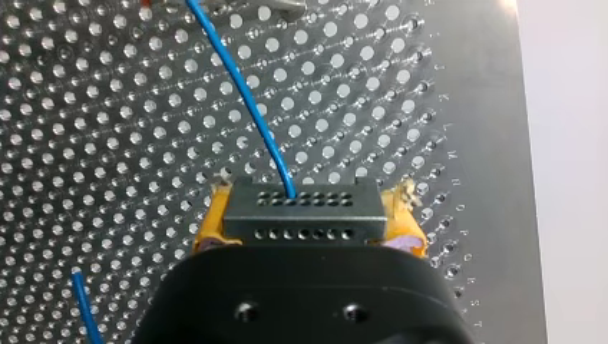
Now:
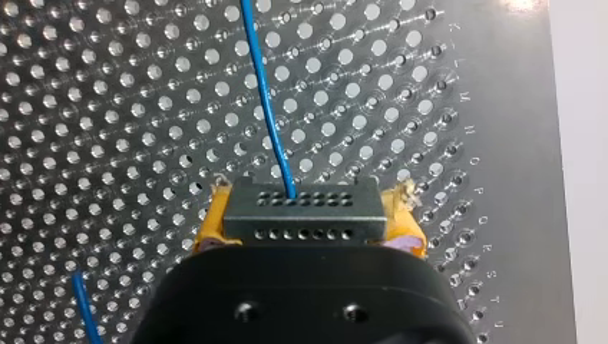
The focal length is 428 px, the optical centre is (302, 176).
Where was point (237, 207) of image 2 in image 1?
on the gripper
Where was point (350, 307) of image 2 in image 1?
on the gripper
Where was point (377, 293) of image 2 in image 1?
on the gripper
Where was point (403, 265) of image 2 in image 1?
on the gripper
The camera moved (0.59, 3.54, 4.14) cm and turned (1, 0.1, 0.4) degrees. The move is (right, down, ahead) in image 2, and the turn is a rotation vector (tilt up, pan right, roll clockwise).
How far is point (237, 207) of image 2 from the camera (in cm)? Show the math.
In image 1: it moves with the camera, so can't triangulate
Depth ≈ 12.1 cm
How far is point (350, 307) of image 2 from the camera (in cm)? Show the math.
In image 1: it moves with the camera, so can't triangulate
Depth ≈ 7.5 cm
